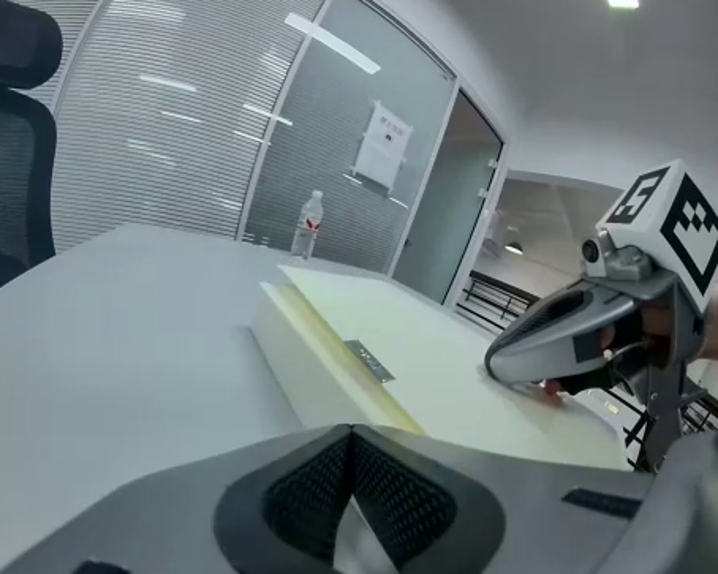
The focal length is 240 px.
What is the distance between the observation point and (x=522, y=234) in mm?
4280

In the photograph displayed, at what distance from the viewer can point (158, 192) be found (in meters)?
0.875

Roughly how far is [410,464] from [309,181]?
1.381 metres

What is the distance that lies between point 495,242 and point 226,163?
4.999m

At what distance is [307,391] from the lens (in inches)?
5.81

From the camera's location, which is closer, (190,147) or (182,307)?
(182,307)

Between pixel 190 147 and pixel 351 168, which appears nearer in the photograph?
pixel 190 147

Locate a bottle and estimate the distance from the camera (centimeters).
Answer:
(307,225), 72.1 centimeters

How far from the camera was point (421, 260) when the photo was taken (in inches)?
80.64

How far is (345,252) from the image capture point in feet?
5.023

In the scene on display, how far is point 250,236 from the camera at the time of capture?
46.79 inches

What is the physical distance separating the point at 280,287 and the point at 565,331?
23.7cm

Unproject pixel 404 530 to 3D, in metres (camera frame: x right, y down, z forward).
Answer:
(0.017, 0.085, 0.059)

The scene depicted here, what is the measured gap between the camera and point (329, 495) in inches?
3.12

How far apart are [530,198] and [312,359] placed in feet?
15.561

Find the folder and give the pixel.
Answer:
(451, 377)

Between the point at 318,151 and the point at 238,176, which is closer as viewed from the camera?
the point at 238,176

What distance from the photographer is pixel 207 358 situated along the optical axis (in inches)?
6.61

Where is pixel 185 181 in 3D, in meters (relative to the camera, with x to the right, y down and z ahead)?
(-0.795, -0.510, 0.926)
